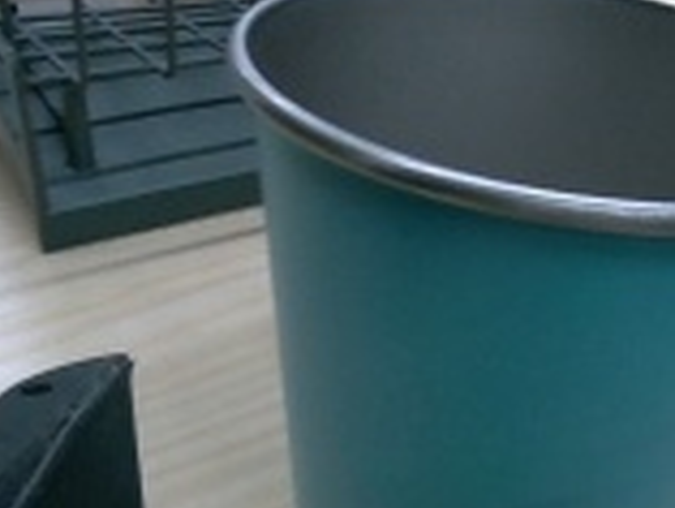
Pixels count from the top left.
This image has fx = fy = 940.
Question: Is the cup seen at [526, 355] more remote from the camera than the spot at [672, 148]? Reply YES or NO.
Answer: NO.

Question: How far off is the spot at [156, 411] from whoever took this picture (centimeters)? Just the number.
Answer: 22.9

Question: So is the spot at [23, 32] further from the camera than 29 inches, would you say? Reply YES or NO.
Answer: NO.

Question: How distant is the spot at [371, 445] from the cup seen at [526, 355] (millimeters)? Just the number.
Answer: 29

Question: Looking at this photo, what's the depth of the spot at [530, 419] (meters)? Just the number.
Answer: 0.106

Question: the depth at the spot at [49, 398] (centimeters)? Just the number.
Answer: 9.1

